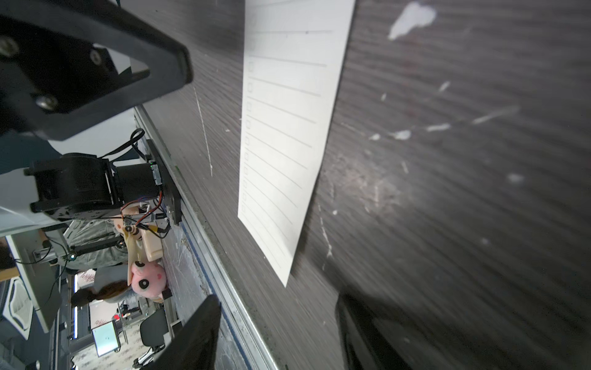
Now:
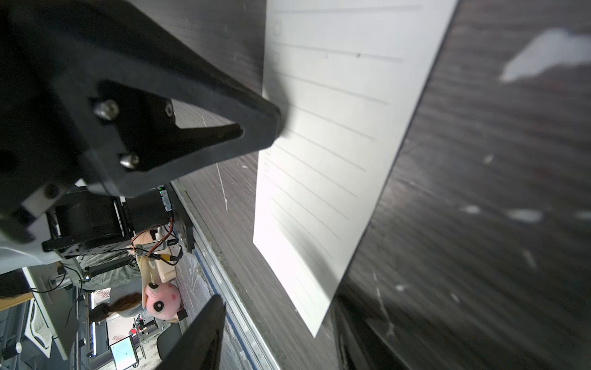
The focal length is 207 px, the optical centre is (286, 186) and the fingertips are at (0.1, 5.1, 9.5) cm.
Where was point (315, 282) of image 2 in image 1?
[280, 228]
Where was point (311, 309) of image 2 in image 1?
[277, 254]
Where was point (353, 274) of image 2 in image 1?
[310, 218]
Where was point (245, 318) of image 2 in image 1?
[228, 287]
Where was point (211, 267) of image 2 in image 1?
[195, 237]
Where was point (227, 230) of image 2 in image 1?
[211, 195]
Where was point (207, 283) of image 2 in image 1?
[191, 254]
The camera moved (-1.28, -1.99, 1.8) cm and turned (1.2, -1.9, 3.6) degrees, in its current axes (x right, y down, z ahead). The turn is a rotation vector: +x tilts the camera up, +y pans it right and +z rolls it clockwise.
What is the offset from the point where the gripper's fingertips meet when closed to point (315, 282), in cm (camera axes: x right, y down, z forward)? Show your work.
Match in image 1: (280, 228)
Lens distortion: small
With the camera's turn undone = (280, 228) rotated by (-1.2, 1.9, -3.6) degrees = (290, 233)
Parallax in y = 233 − 282 = -49 px
Pixels from centre = 233 − 186 = 47 px
Depth = (focal length × move down − pixels from centre × move ahead) / parallax = (207 × (-1.99) − 47 × 1.8) / (-49) = (-411.93 − 84.6) / (-49) = -496.53 / (-49) = 10.1 cm
Right of the camera ≈ 1.4 cm
Down from the camera ≈ 4.4 cm
Offset = (right, down, depth) − fingertips = (1.4, 4.4, 10.1) − (0.1, 5.1, 9.5) = (1.3, -0.7, 0.6) cm
Between the fingers? maybe
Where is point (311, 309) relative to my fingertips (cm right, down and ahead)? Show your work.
Match in image 1: (277, 254)
Lens distortion: small
With the camera's turn undone = (277, 254) rotated by (-1.2, 1.9, -3.6) degrees = (288, 259)
Parallax in y = 259 − 309 = -50 px
Pixels from centre = 259 − 186 = 73 px
Depth = (focal length × move down − pixels from centre × move ahead) / parallax = (207 × (-1.99) − 73 × 1.8) / (-50) = (-411.93 − 131.4) / (-50) = -543.33 / (-50) = 10.9 cm
Right of the camera ≈ 1.3 cm
Down from the camera ≈ 6.0 cm
Offset = (right, down, depth) − fingertips = (1.3, 6.0, 10.9) − (0.1, 5.1, 9.5) = (1.2, 0.9, 1.4) cm
Between the fingers? maybe
